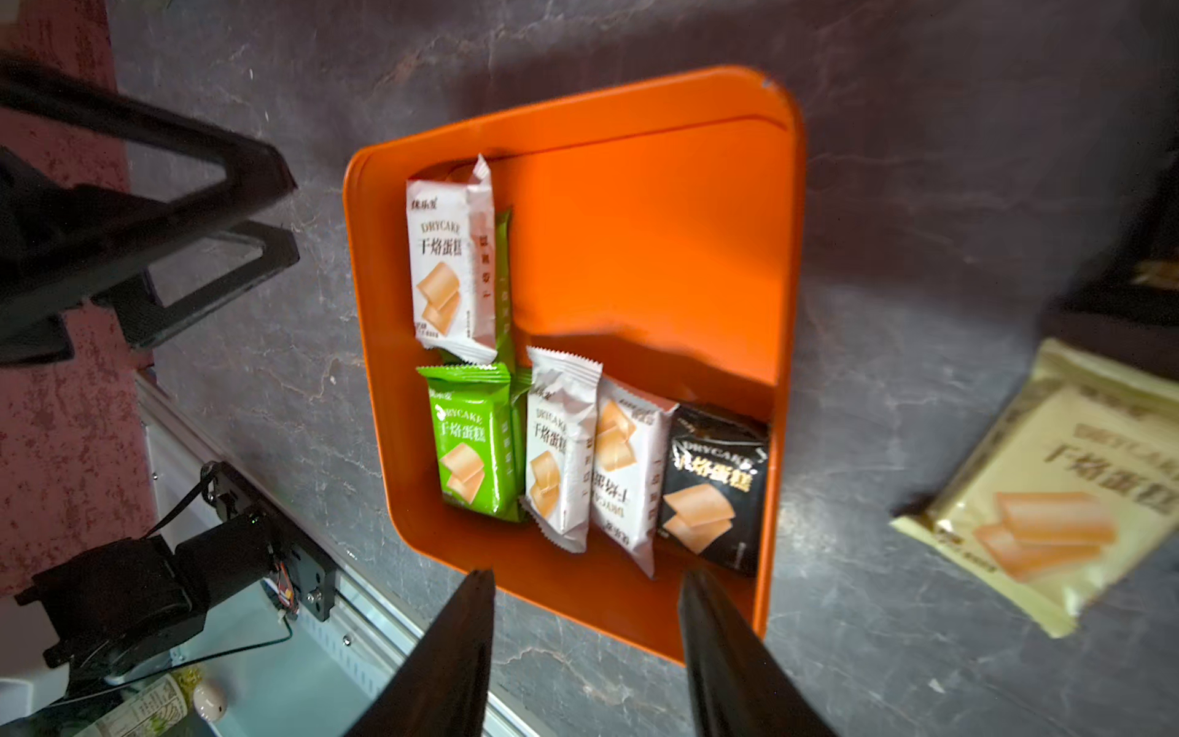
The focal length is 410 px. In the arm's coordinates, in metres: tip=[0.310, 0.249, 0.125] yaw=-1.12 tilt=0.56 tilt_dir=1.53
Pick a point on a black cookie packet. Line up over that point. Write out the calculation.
Black cookie packet: at (718, 443)
Spot straight below the gripper: (691, 448)
Error right in the picture ≈ 0.010 m
Error up in the picture ≈ 0.005 m
Picture right, in the arm's axes = (cos(yaw), sin(yaw)) = (cos(-1.12), sin(-1.12)) = (0.436, -0.900)
Picture up, in the arm's axes = (-sin(yaw), cos(yaw)) = (0.900, 0.436)
Move = error right × picture right + error up × picture up = 0.010 × (0.436, -0.900) + 0.005 × (0.900, 0.436) = (0.009, -0.007) m
New position = tip + move = (0.310, 0.249) + (0.009, -0.007) = (0.319, 0.242) m
Distance to move = √(0.009² + (-0.007)²) = 0.011 m
Lined up before the move (within 0.02 m)? 0.011 < 0.02, so yes
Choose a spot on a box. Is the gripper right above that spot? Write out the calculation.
Box: at (648, 177)
Spot straight below the gripper: (691, 448)
Error right in the picture ≈ -0.029 m
Error up in the picture ≈ 0.105 m
Picture right, in the arm's axes = (cos(yaw), sin(yaw)) = (cos(-1.12), sin(-1.12)) = (0.436, -0.900)
Picture up, in the arm's axes = (-sin(yaw), cos(yaw)) = (0.900, 0.436)
Move = error right × picture right + error up × picture up = -0.029 × (0.436, -0.900) + 0.105 × (0.900, 0.436) = (0.082, 0.072) m
New position = tip + move = (0.310, 0.249) + (0.082, 0.072) = (0.392, 0.321) m
Distance to move = √(0.082² + 0.072²) = 0.109 m
Lined up (within 0.02 m)? 0.109 ≥ 0.02, so no
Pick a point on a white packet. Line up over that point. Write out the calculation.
White packet: at (448, 210)
Spot straight below the gripper: (691, 448)
Error right in the picture ≈ -0.117 m
Error up in the picture ≈ 0.093 m
Picture right, in the arm's axes = (cos(yaw), sin(yaw)) = (cos(-1.12), sin(-1.12)) = (0.436, -0.900)
Picture up, in the arm's axes = (-sin(yaw), cos(yaw)) = (0.900, 0.436)
Move = error right × picture right + error up × picture up = -0.117 × (0.436, -0.900) + 0.093 × (0.900, 0.436) = (0.033, 0.146) m
New position = tip + move = (0.310, 0.249) + (0.033, 0.146) = (0.343, 0.395) m
Distance to move = √(0.033² + 0.146²) = 0.150 m
Lined up before the move (within 0.02 m)? 0.150 ≥ 0.02, so no
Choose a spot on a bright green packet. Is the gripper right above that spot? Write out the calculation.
Bright green packet: at (468, 390)
Spot straight below the gripper: (691, 448)
Error right in the picture ≈ -0.114 m
Error up in the picture ≈ 0.011 m
Picture right, in the arm's axes = (cos(yaw), sin(yaw)) = (cos(-1.12), sin(-1.12)) = (0.436, -0.900)
Picture up, in the arm's axes = (-sin(yaw), cos(yaw)) = (0.900, 0.436)
Move = error right × picture right + error up × picture up = -0.114 × (0.436, -0.900) + 0.011 × (0.900, 0.436) = (-0.040, 0.107) m
New position = tip + move = (0.310, 0.249) + (-0.040, 0.107) = (0.270, 0.356) m
Distance to move = √((-0.040)² + 0.107²) = 0.114 m
Lined up (within 0.02 m)? 0.114 ≥ 0.02, so no
